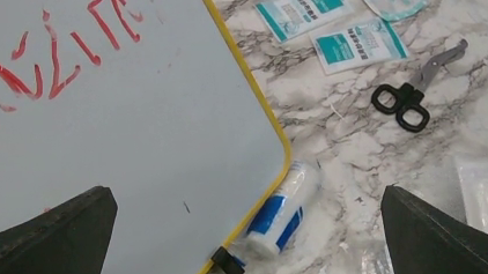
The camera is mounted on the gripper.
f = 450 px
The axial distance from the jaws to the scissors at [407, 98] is 25.1 cm.
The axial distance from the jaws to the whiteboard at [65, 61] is 11.3 cm.
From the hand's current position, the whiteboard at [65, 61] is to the left.
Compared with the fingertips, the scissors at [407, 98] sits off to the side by 15.0 cm to the right.
